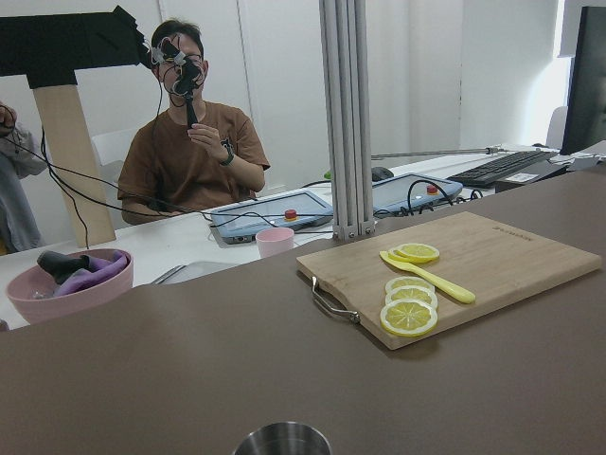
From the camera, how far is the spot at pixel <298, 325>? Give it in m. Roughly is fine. 0.51 metres
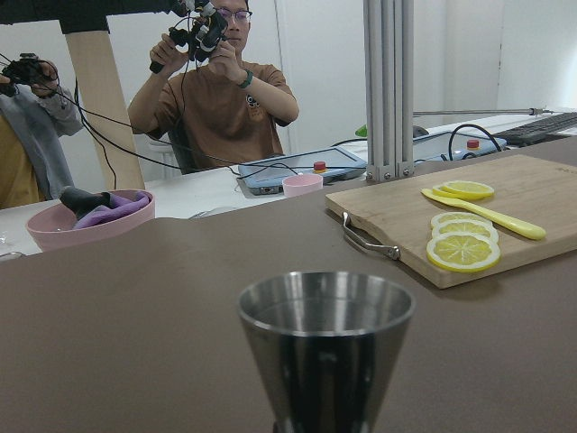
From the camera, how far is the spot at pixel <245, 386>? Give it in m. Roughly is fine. 0.27 metres
